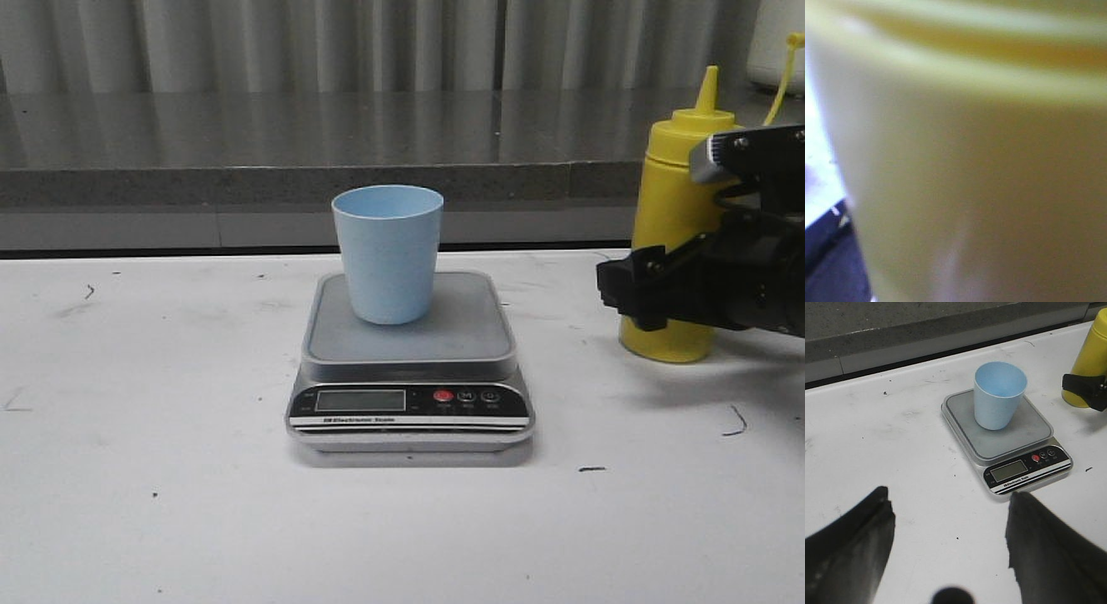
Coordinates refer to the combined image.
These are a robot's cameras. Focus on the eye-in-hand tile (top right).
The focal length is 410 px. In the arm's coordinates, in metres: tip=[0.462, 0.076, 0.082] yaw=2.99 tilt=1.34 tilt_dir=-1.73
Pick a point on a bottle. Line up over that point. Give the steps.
Bottle: pixel (1037, 171)
Going straight down, the gripper lands at: (994, 222)
Gap right in the picture ≈ 0.008 m
Gap up in the picture ≈ -0.015 m, ignoring height (the point only appears above the landing spot because of the viewpoint)
Picture right, in the arm's axes = (cos(yaw), sin(yaw)) = (cos(2.99), sin(2.99)) = (-0.989, 0.151)
Picture up, in the arm's axes = (-sin(yaw), cos(yaw)) = (-0.151, -0.989)
Move = gap right · picture right + gap up · picture up = 0.008 · (-0.989, 0.151) + (-0.015) · (-0.151, -0.989) = (-0.006, 0.016) m
New position = tip + move = (0.462, 0.076) + (-0.006, 0.016) = (0.456, 0.092) m
Distance to move = √((-0.006)² + 0.016²) = 0.017 m
Lined up to begin with (within 0.02 m)? 0.017 < 0.02, so yes
